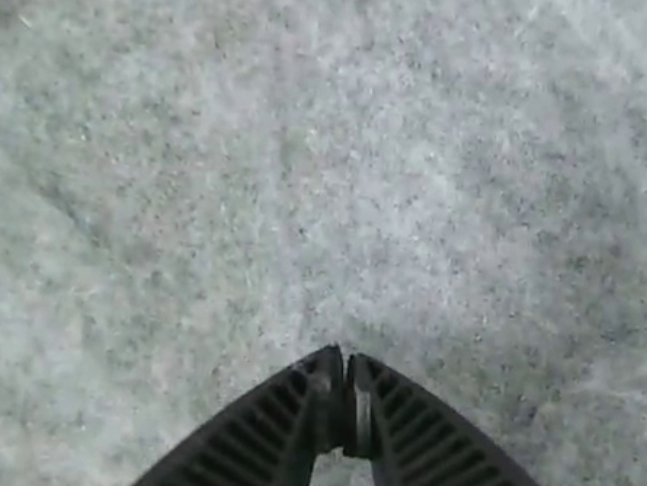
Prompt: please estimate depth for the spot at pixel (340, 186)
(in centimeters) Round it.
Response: 16cm

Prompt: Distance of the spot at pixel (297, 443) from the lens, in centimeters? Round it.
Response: 10cm

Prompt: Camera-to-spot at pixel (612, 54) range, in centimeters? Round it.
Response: 17cm

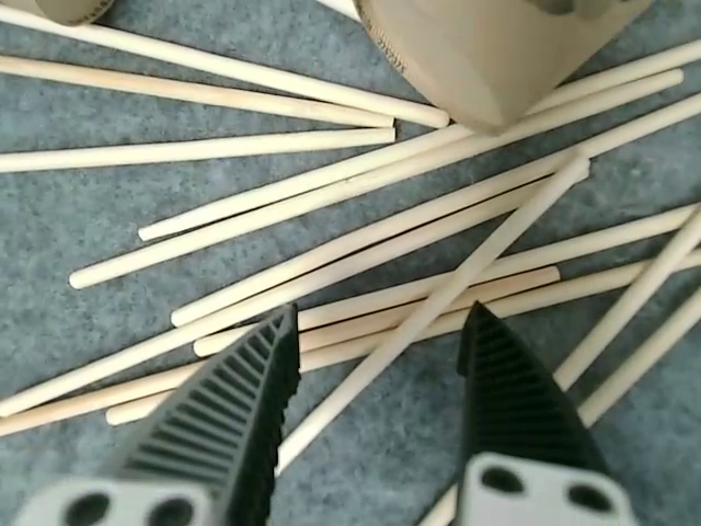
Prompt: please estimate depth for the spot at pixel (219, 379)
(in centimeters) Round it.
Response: 10cm

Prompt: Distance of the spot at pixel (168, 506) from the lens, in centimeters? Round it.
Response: 7cm

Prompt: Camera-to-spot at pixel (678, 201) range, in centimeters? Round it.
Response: 13cm

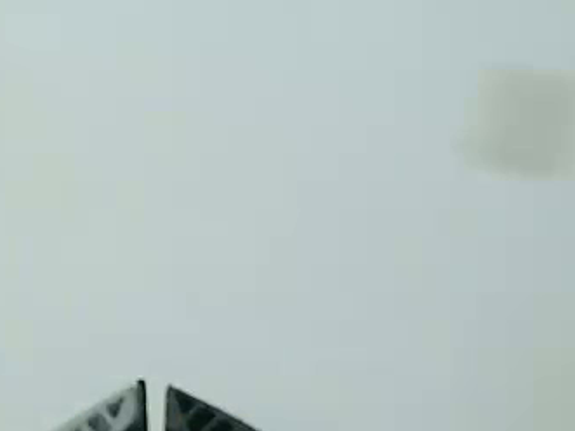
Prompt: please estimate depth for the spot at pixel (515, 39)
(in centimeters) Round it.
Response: 45cm

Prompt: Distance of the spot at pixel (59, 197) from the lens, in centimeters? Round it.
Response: 47cm

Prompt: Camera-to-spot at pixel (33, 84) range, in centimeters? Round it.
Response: 45cm

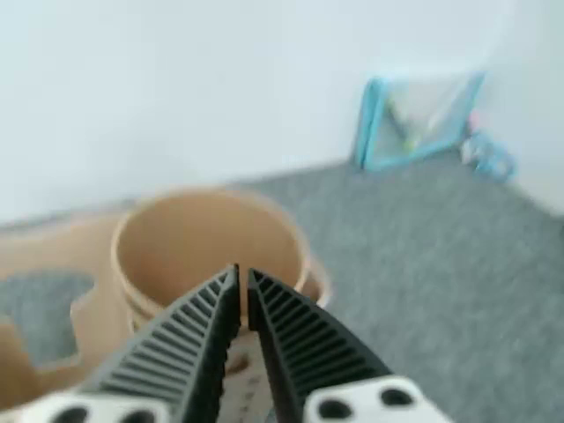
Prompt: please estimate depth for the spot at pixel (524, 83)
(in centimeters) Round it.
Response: 56cm

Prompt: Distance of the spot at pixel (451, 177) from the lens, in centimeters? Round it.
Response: 53cm

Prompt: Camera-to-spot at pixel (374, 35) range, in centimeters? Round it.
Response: 47cm

